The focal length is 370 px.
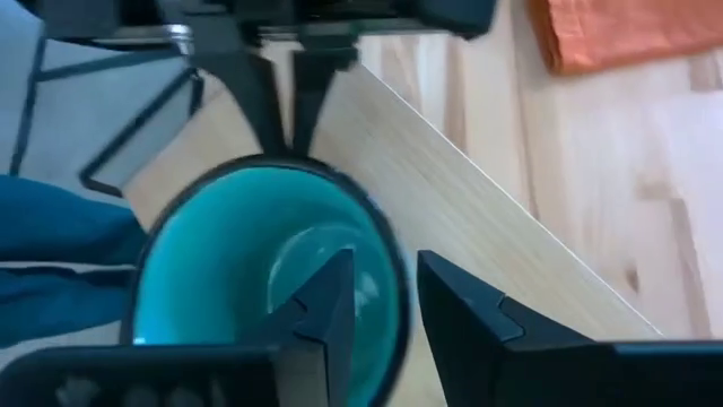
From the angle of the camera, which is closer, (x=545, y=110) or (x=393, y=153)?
(x=393, y=153)

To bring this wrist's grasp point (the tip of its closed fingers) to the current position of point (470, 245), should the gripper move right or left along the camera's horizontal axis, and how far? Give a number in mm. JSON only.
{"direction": "right", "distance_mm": 55}

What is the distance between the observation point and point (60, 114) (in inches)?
66.74

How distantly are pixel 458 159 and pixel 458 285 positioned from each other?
15.6 cm

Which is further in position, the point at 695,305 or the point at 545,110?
the point at 545,110

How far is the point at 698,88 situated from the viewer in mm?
332

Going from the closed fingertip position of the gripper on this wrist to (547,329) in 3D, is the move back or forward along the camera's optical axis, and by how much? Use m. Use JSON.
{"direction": "back", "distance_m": 0.047}

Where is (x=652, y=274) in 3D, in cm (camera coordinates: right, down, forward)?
(24.9, 6.0, 31.0)

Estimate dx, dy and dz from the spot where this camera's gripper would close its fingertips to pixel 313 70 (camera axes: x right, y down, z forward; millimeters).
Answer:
(-30, -74, 44)

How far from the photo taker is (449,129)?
0.381m

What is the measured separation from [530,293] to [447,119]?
0.739 feet

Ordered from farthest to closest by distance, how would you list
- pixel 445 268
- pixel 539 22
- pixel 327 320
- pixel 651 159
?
pixel 539 22 → pixel 651 159 → pixel 445 268 → pixel 327 320

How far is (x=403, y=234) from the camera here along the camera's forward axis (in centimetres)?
22.5

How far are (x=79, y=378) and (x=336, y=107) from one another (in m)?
0.233

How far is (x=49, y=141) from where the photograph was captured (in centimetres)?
167.2

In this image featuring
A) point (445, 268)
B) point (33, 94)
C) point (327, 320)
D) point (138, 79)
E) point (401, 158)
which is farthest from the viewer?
point (33, 94)

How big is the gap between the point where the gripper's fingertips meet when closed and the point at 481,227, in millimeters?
124

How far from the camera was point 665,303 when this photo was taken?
0.303 m

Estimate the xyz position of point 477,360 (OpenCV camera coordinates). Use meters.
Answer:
(0.022, 0.029, 0.067)

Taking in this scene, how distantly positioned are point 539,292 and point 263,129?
0.170 m

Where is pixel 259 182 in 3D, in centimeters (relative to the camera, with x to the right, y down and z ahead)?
(-4.4, -0.9, 15.9)

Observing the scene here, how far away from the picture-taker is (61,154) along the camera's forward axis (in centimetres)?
163.2

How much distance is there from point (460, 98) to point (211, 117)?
9.66 inches

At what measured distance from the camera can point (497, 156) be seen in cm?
36.3

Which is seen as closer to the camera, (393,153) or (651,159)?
(393,153)

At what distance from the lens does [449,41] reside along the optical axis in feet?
1.317

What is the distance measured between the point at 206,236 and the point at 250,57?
8.0 centimetres
